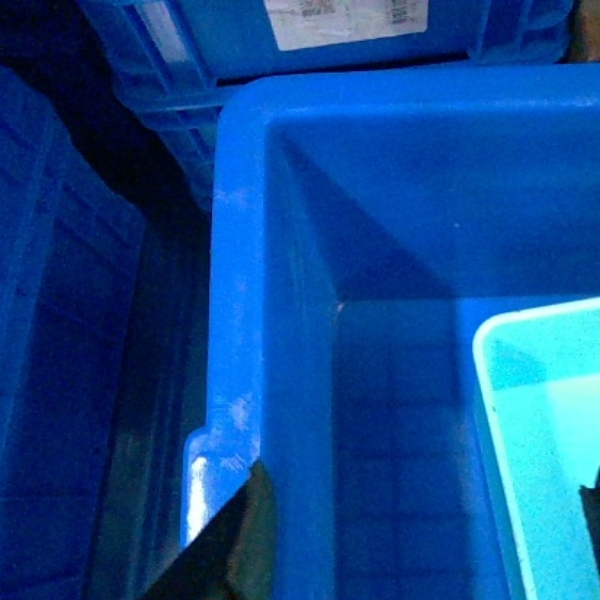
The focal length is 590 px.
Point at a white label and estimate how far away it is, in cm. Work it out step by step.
Location: (352, 28)
Opposite edges: (272, 25), (426, 25)
Size in the image = 426 − 272 = 154 px
True size ≈ 8.8 cm
Depth = focal length × true size ÷ size in the image = 590 × 8.8 ÷ 154 = 33.7 cm
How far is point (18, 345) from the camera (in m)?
0.377
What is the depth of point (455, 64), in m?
0.372
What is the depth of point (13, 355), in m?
0.374
